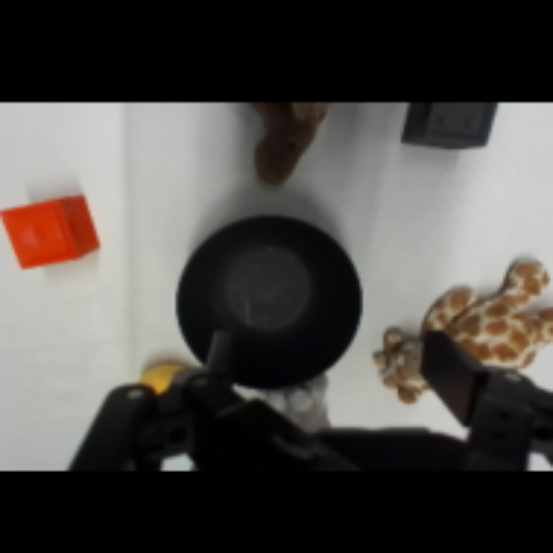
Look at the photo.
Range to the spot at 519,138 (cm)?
36.3 cm

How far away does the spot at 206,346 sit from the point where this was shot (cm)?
34.9 cm

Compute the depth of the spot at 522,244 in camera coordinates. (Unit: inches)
15.3 in

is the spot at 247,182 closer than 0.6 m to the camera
yes

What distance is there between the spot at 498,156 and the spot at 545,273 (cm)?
13.3 cm

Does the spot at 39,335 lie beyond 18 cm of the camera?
yes

